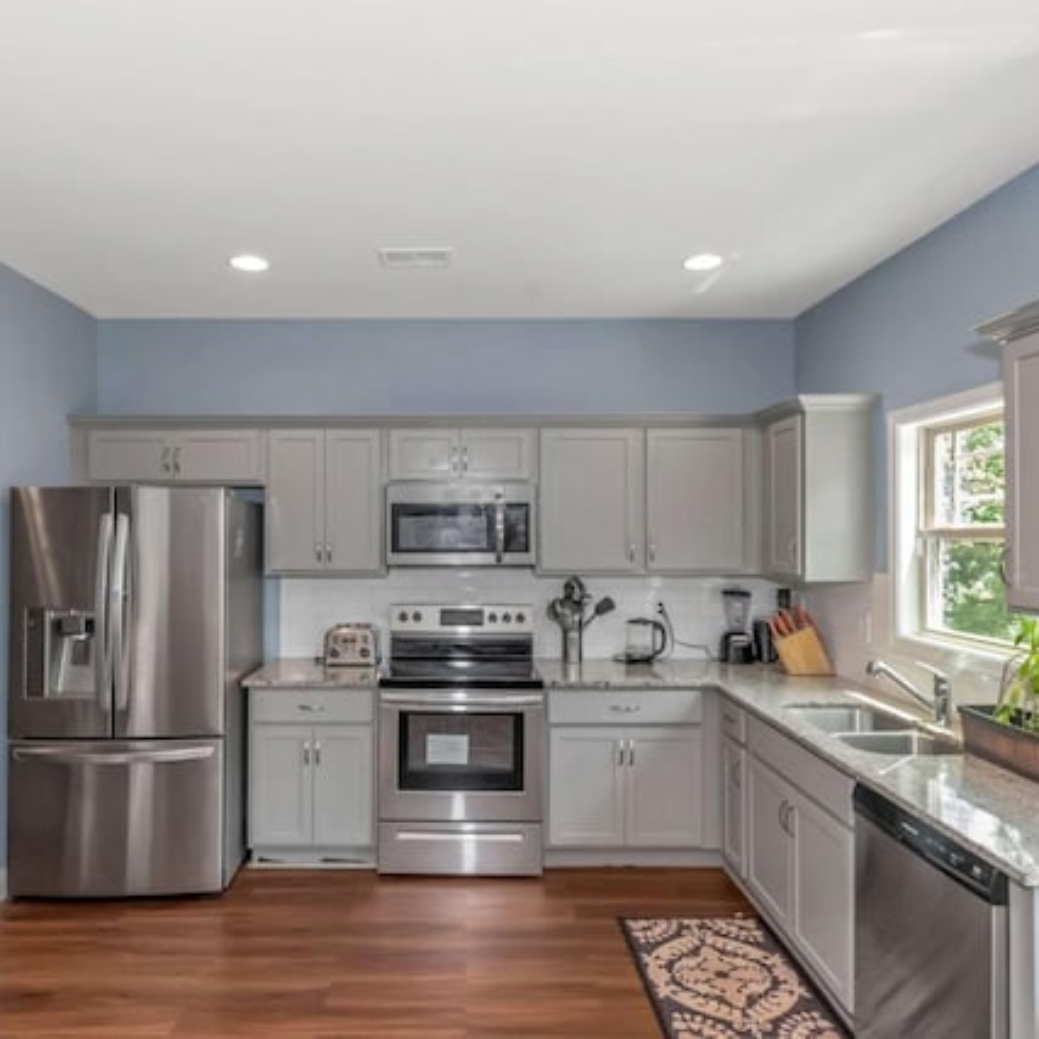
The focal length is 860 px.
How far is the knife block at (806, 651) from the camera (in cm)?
410.9
